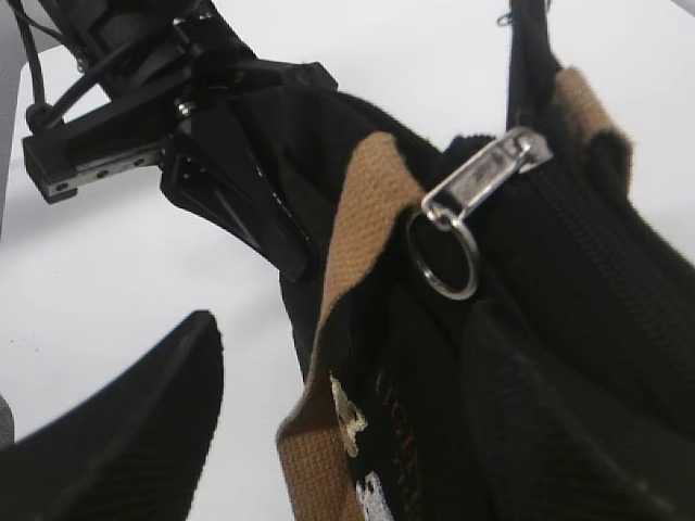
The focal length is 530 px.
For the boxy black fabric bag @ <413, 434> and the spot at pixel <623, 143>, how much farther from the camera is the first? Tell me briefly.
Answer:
About 36 mm.
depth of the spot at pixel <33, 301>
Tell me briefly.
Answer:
About 386 mm.
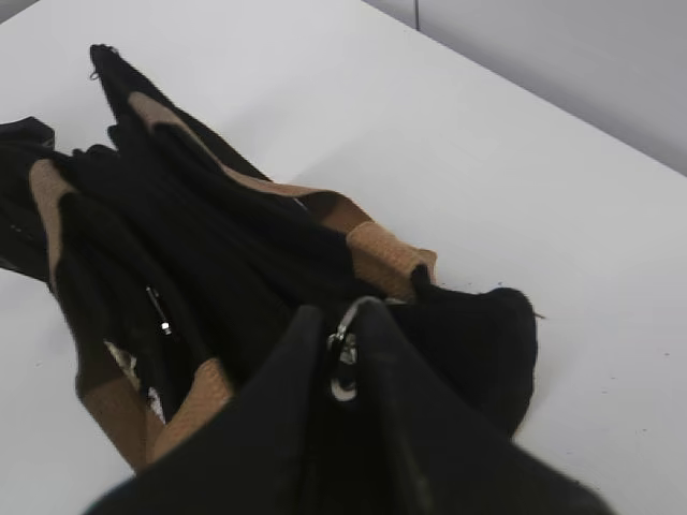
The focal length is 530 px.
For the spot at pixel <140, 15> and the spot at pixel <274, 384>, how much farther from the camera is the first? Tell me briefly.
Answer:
About 508 mm.
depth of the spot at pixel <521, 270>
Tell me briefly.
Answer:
About 355 mm.
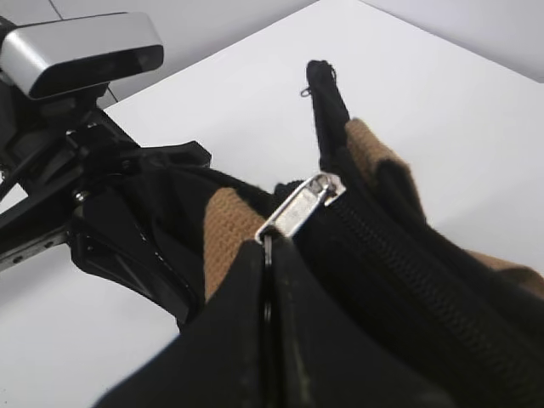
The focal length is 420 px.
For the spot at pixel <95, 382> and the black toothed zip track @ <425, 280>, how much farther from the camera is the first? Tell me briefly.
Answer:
About 225 mm.
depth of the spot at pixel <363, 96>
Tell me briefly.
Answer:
About 455 mm.
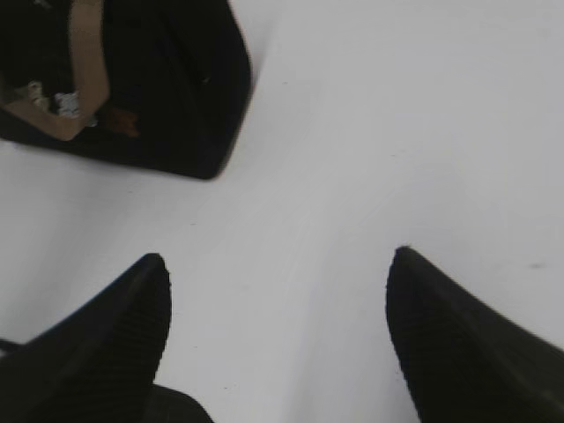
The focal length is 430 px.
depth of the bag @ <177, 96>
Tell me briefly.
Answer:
About 368 mm.
